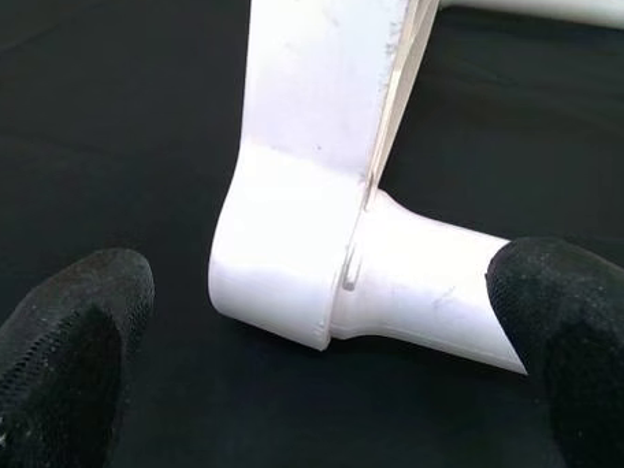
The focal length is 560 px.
Could you tell me how far apart pixel x=485, y=208 and pixel x=418, y=371 really are in cm? Reply in plain English. Answer: Pixel x=485, y=208 and pixel x=418, y=371 are 12.9 centimetres apart.
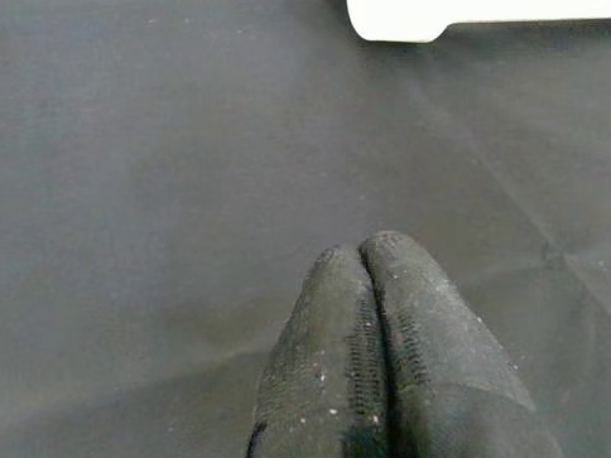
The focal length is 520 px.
Could you tell me how far apart pixel x=563, y=418 and pixel x=316, y=88 really are in cm? Reply in plain English. Answer: Pixel x=563, y=418 and pixel x=316, y=88 are 18.8 centimetres apart.
